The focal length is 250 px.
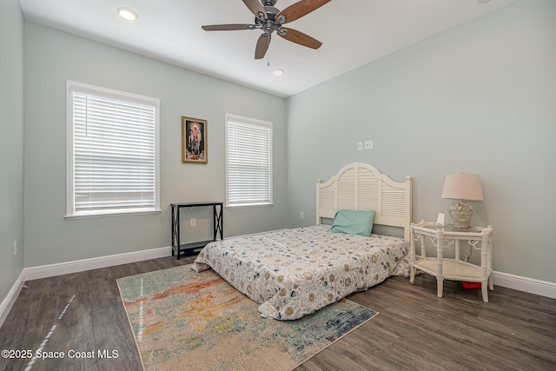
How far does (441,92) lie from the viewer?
9.98 ft

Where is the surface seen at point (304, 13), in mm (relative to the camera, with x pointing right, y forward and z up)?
(225, 2105, 1460)

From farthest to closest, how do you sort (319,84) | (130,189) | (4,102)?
(319,84) > (130,189) > (4,102)

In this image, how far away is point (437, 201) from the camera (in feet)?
10.1

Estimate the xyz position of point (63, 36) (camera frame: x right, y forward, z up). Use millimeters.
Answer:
(-2620, 3035, 1817)

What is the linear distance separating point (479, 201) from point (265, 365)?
274 cm

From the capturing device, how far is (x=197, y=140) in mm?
4113

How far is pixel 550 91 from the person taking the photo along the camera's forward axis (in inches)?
92.8

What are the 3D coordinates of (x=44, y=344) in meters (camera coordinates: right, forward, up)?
(-1.57, 1.67, -1.07)

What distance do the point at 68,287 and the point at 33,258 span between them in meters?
0.68

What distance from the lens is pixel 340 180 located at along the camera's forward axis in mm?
4160

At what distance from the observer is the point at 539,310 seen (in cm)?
210

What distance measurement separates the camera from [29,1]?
2.55m

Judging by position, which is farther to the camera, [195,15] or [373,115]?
[373,115]

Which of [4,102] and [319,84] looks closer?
[4,102]

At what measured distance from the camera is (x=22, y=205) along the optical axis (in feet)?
8.98

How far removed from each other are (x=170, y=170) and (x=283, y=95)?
110 inches

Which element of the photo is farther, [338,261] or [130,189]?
[130,189]

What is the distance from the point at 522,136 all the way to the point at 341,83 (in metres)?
2.51

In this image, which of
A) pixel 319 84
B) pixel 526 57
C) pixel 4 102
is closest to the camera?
pixel 4 102

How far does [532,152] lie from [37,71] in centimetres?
541

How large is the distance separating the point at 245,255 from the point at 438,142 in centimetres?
269

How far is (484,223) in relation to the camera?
271 centimetres
